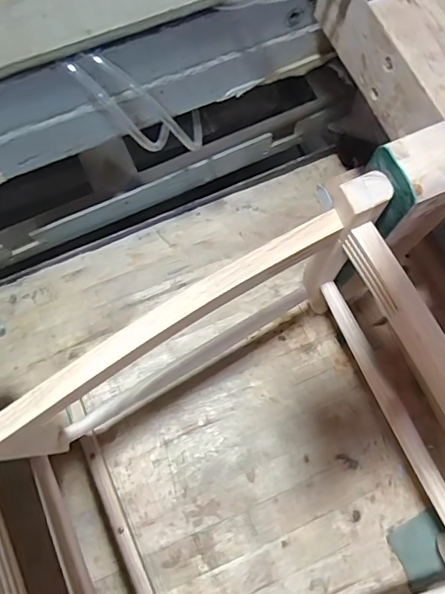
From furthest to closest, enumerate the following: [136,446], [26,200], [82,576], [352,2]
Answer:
[26,200], [136,446], [82,576], [352,2]

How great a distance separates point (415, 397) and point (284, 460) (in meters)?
0.25

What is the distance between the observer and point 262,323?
0.69 m

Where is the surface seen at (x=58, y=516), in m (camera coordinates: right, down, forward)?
(-0.196, 0.263, 0.591)

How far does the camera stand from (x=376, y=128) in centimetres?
85.8

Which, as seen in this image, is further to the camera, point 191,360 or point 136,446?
point 136,446

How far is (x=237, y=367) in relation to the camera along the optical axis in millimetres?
832

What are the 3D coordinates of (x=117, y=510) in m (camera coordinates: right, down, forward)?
(-0.162, 0.330, 0.759)

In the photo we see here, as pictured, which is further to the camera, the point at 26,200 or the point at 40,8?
the point at 26,200

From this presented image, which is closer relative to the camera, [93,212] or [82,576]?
[82,576]

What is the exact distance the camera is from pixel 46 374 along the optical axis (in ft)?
2.76

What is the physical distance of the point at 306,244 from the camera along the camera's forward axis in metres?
0.45

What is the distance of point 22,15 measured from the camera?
0.52 meters

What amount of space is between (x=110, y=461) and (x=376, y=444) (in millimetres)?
433

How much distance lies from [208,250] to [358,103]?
0.38 meters

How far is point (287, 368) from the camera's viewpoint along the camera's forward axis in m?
0.83

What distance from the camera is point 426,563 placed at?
2.423 feet

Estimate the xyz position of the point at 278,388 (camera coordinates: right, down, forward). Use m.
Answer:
(0.096, 0.155, 0.825)

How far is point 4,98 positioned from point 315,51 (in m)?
0.41

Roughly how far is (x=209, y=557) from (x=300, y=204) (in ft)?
2.04

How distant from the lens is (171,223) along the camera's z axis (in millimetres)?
902

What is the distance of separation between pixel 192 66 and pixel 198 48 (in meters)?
0.03

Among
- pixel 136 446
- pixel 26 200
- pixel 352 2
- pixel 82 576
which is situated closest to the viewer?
pixel 352 2
